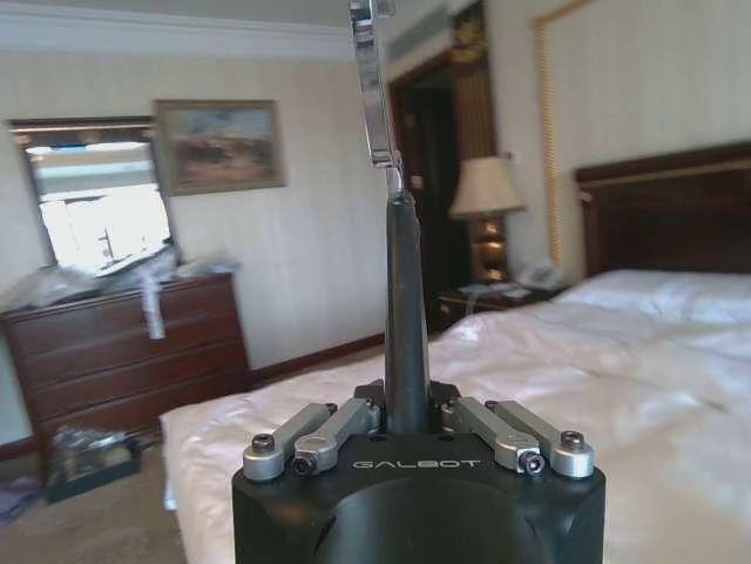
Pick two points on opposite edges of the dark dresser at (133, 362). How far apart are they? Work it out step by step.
True size ≈ 84.8 cm
Edges: (115, 295), (154, 437)
Apparent size = √((154 - 115)² + (437 - 295)²) = 147 px
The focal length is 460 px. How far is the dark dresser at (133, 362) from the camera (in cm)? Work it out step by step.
Distance = focal length · true size / apparent size = 460 · 84.8 / 147 = 265.4 cm
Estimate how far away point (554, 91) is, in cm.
245.0
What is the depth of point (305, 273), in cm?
359.0
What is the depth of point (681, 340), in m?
1.252
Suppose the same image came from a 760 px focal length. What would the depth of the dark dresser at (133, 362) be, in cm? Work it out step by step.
Distance = focal length · true size / apparent size = 760 · 84.8 / 147 = 438.4 cm
